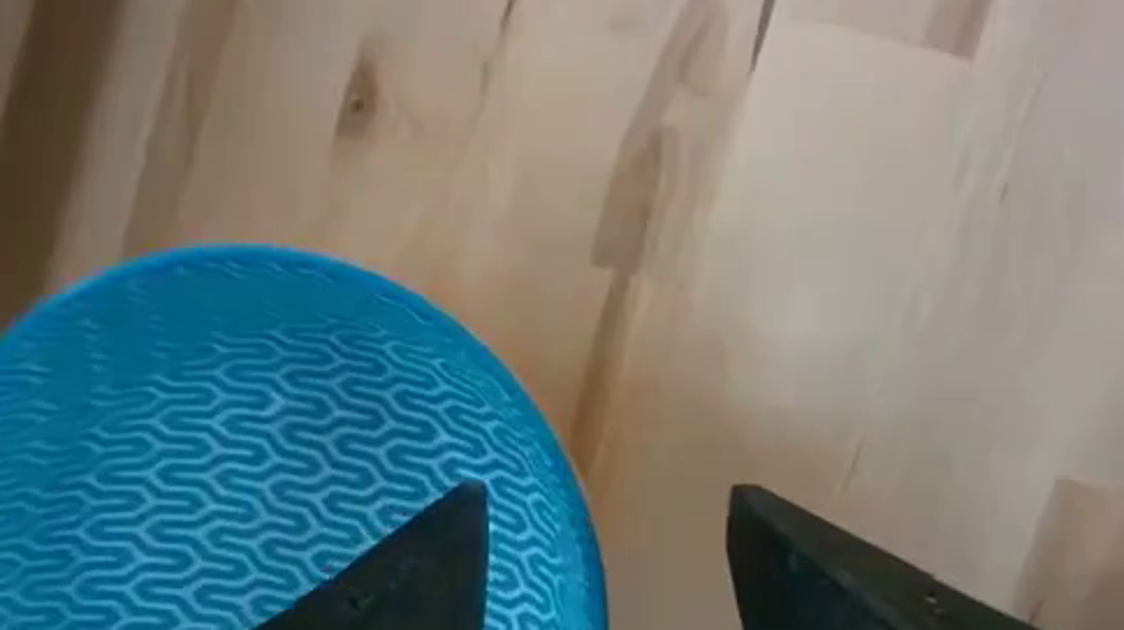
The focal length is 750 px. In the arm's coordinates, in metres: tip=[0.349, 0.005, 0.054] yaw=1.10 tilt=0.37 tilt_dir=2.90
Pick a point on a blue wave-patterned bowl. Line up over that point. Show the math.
Blue wave-patterned bowl: pixel (212, 471)
Spot straight below the gripper: (612, 469)
Gap right in the image ≈ -0.076 m
Gap up in the image ≈ 0.004 m
Image right, in the arm's axes = (cos(yaw), sin(yaw)) = (cos(1.10), sin(1.10)) = (0.454, 0.891)
Image up, in the arm's axes = (-sin(yaw), cos(yaw)) = (-0.891, 0.454)
Move = gap right × image right + gap up × image up = -0.076 × (0.454, 0.891) + 0.004 × (-0.891, 0.454) = (-0.038, -0.066) m
Goal = tip + move = (0.349, 0.005) + (-0.038, -0.066) = (0.311, -0.061) m
Distance to move = √((-0.038)² + (-0.066)²) = 0.076 m
Lined up to begin with (within 0.02 m)? 0.076 ≥ 0.02, so no
